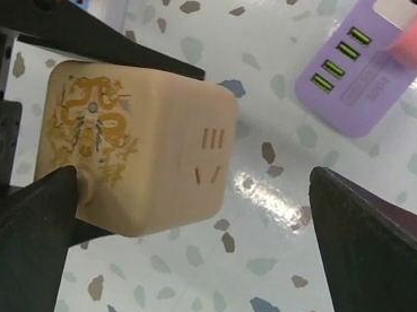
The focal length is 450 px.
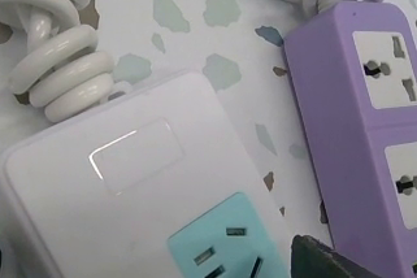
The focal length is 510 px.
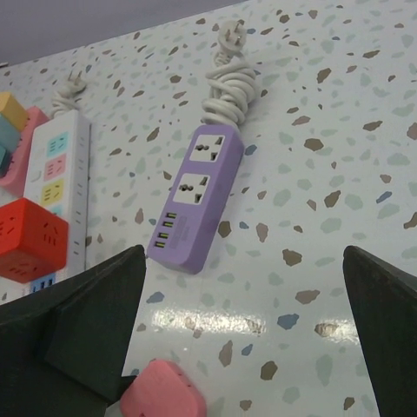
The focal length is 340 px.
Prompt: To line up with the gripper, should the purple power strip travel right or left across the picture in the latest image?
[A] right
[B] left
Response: [A] right

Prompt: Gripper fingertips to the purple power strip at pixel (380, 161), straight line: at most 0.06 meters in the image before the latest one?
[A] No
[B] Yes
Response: [A] No

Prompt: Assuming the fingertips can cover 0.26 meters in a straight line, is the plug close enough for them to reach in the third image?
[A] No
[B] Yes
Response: [A] No

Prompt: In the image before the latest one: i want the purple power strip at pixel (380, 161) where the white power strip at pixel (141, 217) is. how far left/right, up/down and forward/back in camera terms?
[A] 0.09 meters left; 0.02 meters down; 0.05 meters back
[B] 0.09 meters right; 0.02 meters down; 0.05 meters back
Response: [A] 0.09 meters left; 0.02 meters down; 0.05 meters back

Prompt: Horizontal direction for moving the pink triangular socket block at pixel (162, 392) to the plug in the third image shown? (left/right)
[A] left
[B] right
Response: [B] right

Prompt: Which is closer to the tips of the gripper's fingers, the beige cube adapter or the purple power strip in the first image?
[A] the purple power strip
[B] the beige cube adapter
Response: [B] the beige cube adapter

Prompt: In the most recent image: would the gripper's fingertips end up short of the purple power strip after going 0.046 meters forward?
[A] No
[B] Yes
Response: [B] Yes

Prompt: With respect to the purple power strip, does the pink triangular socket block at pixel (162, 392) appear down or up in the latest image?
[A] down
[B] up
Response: [A] down

